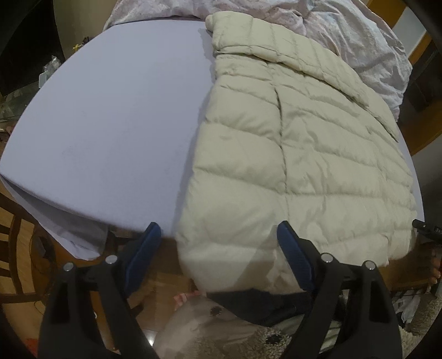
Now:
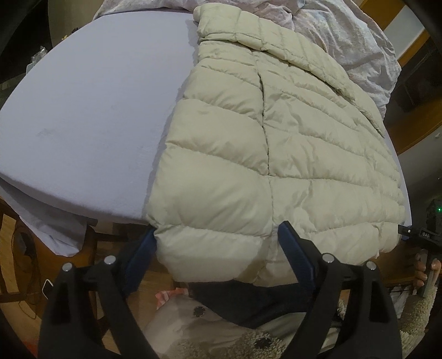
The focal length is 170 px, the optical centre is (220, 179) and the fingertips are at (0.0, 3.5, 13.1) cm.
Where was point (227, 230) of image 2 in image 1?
[248, 245]
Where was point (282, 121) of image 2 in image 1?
[299, 139]
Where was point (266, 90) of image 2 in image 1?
[283, 109]
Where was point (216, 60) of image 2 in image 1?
[234, 77]
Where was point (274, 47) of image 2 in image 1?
[289, 58]
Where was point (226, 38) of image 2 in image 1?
[241, 51]
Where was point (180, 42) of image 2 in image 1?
[196, 56]
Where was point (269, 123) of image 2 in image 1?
[287, 143]
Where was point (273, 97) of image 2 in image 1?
[291, 115]
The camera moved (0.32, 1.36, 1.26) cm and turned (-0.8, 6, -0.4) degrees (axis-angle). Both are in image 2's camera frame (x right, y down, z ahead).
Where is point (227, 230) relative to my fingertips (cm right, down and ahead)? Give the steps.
In image 1: (248, 245)
Lens distortion: too large to triangulate
Estimated depth ≈ 10.0 cm
Right of the camera = (x - centre x) * depth / focal length = (227 - 220) * 10.0 / 170 = 0.4 cm
Down from the camera = (y - centre y) * depth / focal length = (230 - 179) * 10.0 / 170 = 3.0 cm
Offset = (right, down, depth) - fingertips = (0.4, 3.0, 10.0) - (0.0, 3.5, 13.1) = (0.4, -0.5, -3.1) cm
Would the fingertips close on that exact spot? maybe
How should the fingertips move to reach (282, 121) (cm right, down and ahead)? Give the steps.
In image 1: (299, 139)
Lens distortion: too large to triangulate
Estimated depth ≈ 14.4 cm
Right of the camera ≈ 5.8 cm
Down from the camera ≈ -5.5 cm
Offset = (right, down, depth) - fingertips = (5.8, -5.5, 14.4) - (0.0, 3.5, 13.1) = (5.8, -9.0, 1.3) cm
Would the fingertips close on that exact spot? no
